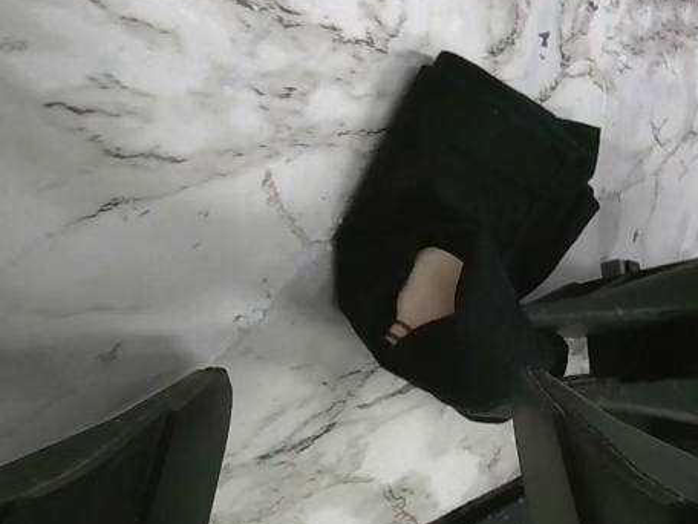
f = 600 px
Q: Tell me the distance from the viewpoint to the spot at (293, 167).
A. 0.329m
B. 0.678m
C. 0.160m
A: C
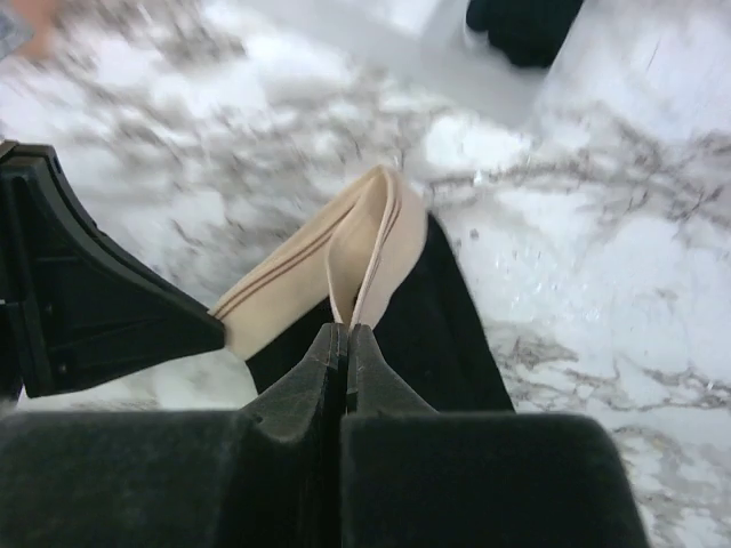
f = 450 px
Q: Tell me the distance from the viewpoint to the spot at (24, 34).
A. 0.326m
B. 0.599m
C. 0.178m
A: A
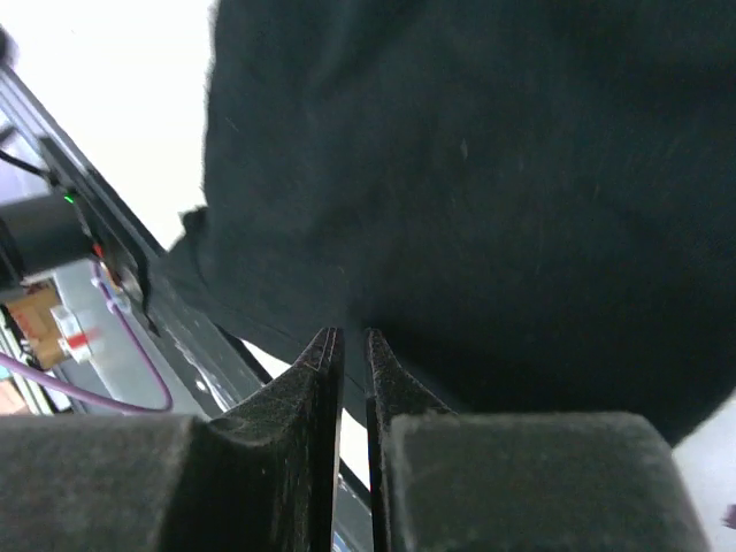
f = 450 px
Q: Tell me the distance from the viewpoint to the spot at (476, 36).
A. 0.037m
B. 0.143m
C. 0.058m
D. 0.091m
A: D
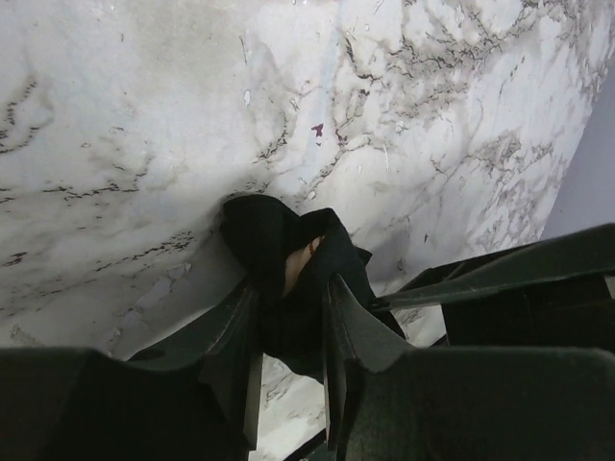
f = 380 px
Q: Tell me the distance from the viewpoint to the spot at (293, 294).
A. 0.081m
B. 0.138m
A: B
